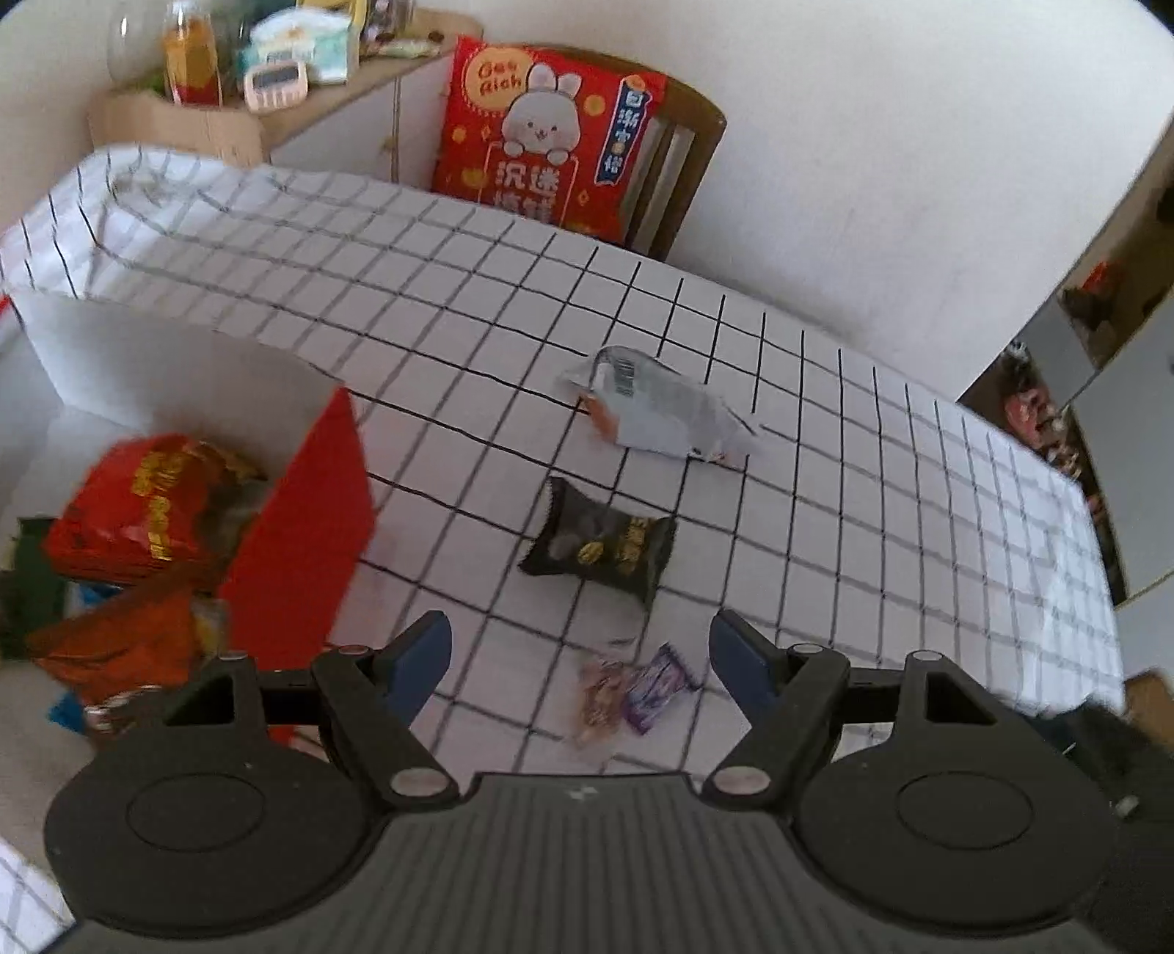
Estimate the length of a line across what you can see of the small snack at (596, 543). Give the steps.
Actual size ≈ 6.6 cm
Endpoints: (544, 525), (664, 567)
Apparent size = √((664 - 544)² + (567 - 525)²) = 127 px
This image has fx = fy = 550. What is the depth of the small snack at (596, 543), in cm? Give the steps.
Distance = focal length × actual size / apparent size = 550 × 6.6 / 127 = 28.6 cm
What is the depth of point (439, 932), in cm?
3.6
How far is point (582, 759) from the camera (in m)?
0.24
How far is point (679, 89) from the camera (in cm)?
74.5
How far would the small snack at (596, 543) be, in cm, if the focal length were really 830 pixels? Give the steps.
Distance = focal length × actual size / apparent size = 830 × 6.6 / 127 = 43.1 cm
